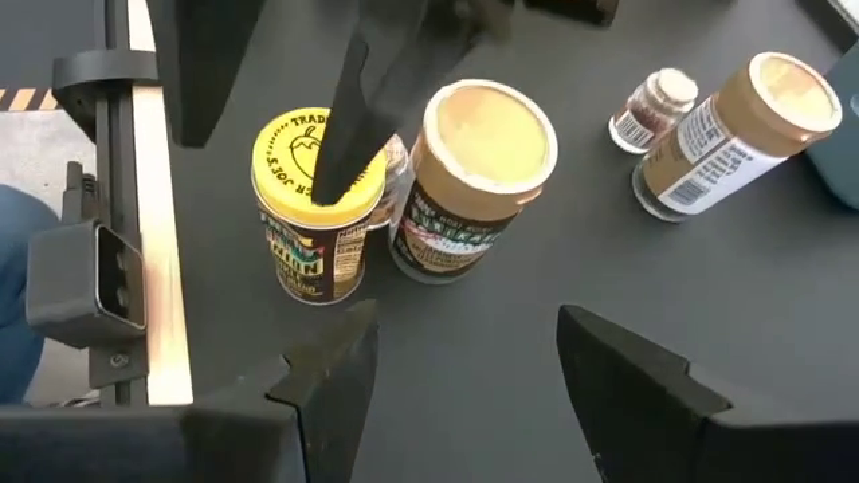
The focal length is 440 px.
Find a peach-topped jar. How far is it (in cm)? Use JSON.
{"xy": [469, 181], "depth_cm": 16.9}
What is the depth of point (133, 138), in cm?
26.3
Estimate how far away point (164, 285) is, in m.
0.232
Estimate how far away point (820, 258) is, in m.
0.349
